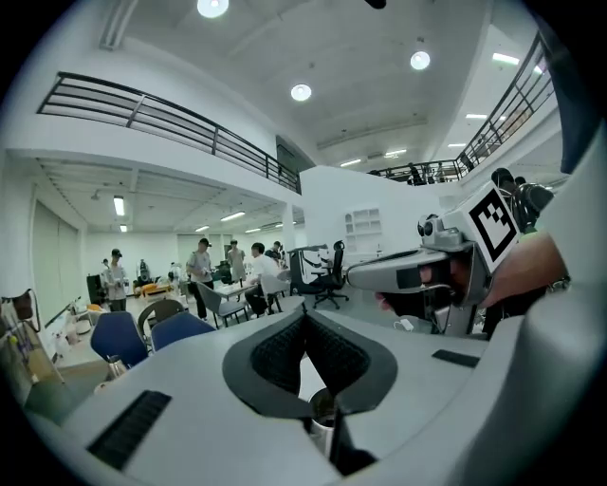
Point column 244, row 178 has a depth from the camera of 294 centimeters.
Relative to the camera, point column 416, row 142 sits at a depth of 621 centimeters.
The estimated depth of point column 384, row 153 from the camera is 769 centimeters.
